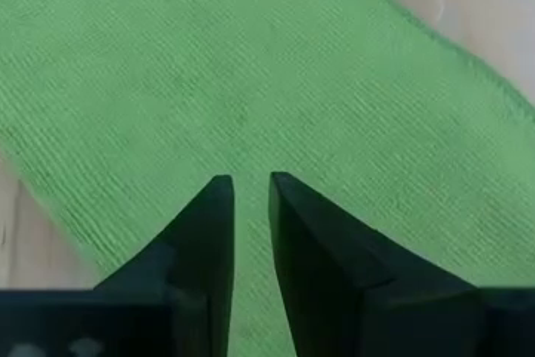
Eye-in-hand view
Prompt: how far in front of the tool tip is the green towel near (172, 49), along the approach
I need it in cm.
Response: ~7.9 cm

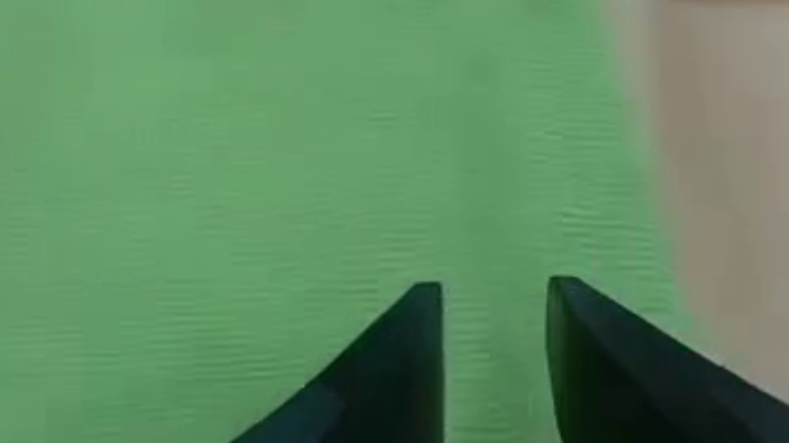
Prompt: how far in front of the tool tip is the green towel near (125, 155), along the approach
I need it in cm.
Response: ~7.7 cm

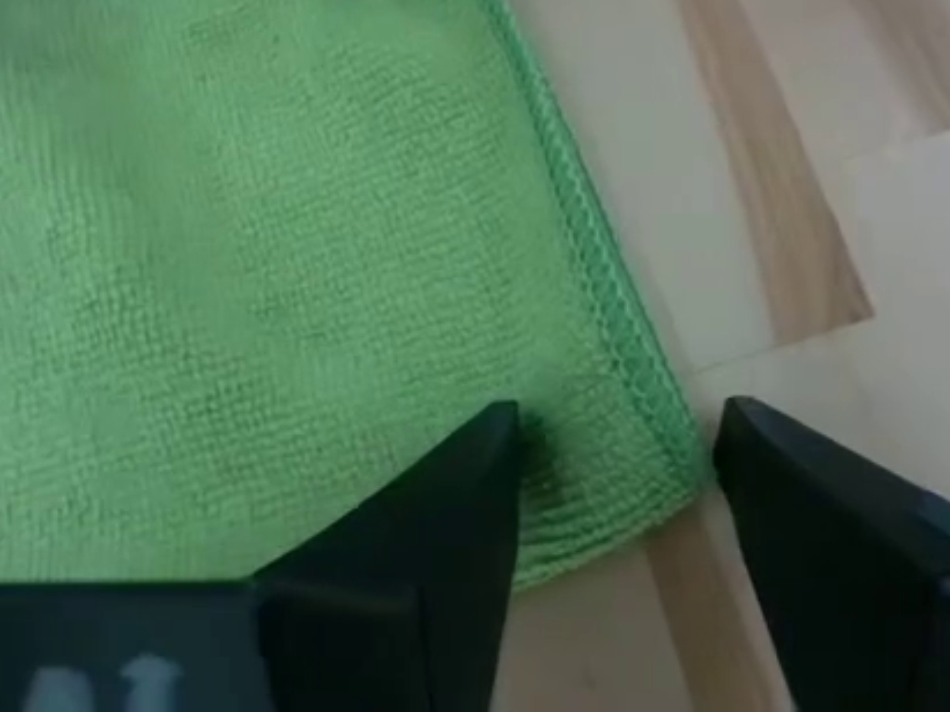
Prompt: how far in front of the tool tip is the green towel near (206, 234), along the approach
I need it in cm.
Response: ~2.5 cm

